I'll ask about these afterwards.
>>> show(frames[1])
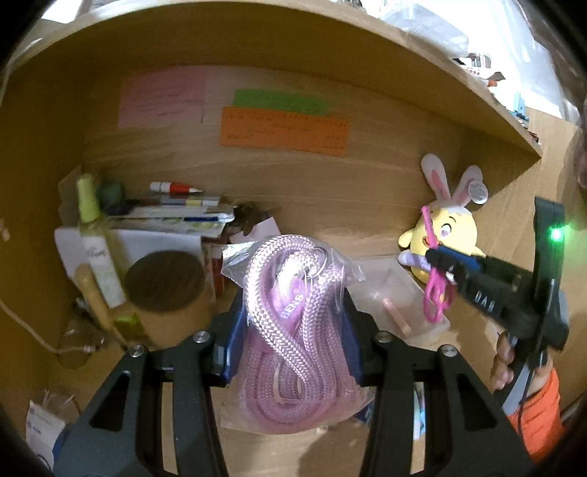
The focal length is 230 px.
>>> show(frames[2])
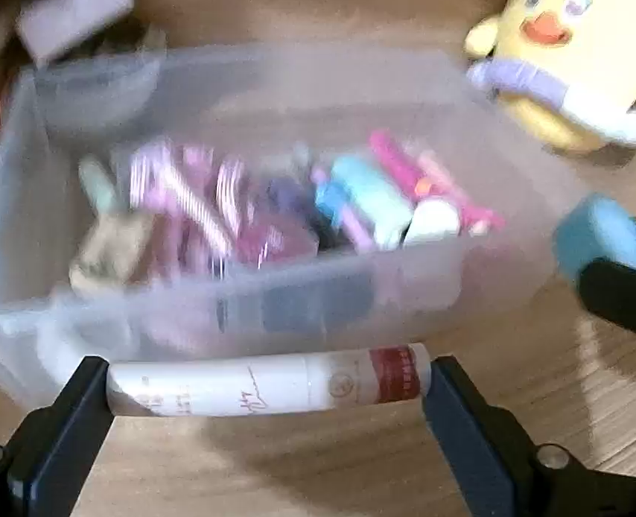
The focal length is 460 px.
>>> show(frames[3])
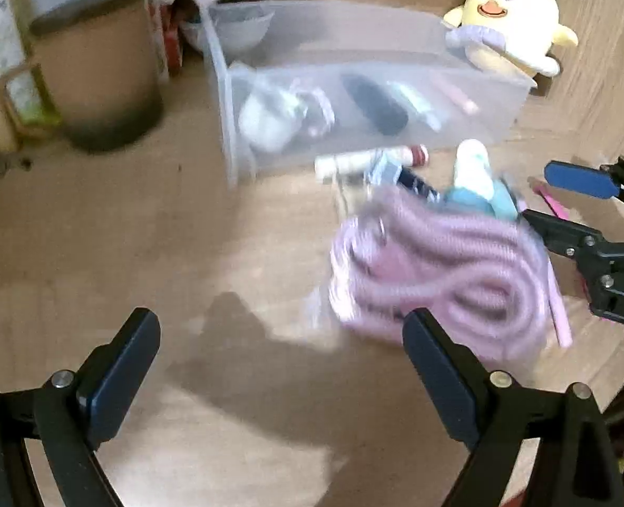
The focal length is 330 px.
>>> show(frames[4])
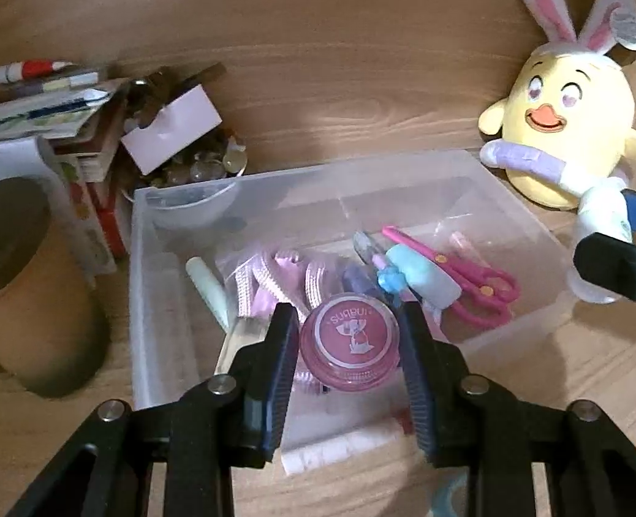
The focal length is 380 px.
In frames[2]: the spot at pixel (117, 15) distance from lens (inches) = 9.7
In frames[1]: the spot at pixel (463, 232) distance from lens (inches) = 13.5
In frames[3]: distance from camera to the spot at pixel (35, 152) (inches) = 7.7
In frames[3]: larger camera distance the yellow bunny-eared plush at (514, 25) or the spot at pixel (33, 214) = yellow bunny-eared plush at (514, 25)
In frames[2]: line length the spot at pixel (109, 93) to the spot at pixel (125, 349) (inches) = 6.1
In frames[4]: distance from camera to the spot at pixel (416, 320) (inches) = 4.2
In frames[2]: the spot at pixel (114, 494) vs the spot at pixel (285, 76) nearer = spot at pixel (114, 494)
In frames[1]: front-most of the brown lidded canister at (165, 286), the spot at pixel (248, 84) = brown lidded canister at (165, 286)
